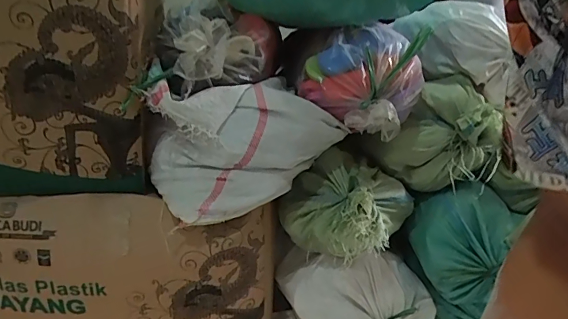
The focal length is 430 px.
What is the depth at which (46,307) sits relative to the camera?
923mm

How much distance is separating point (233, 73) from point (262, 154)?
17.1 cm

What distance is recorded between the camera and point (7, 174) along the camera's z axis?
0.826 metres

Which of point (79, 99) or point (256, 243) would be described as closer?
point (79, 99)

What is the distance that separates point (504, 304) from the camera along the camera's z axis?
0.366 metres

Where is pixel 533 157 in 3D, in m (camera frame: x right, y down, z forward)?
(0.189, -0.002, 0.325)

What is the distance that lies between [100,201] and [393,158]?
0.672 m

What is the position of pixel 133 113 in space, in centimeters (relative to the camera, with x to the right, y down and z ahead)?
(-29.5, -9.1, 84.2)

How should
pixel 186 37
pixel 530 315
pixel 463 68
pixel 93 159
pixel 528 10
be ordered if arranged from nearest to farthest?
pixel 528 10 → pixel 530 315 → pixel 186 37 → pixel 93 159 → pixel 463 68

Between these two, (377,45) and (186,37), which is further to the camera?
(377,45)

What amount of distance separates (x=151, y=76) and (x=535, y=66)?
69.5 cm

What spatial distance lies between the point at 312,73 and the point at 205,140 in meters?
0.271

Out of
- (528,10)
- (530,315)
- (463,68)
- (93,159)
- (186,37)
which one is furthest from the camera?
(463,68)

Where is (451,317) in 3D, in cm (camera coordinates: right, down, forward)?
(45.9, 43.4, 117.5)

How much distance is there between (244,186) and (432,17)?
2.146ft

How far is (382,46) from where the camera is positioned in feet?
2.970

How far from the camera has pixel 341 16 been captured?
859mm

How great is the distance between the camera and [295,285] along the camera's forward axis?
3.608ft

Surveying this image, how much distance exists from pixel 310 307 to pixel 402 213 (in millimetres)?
330

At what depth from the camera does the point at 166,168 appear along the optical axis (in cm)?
89.6

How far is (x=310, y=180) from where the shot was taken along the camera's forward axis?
109.7 centimetres

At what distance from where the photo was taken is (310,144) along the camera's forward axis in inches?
36.23

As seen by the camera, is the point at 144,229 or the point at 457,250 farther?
the point at 457,250
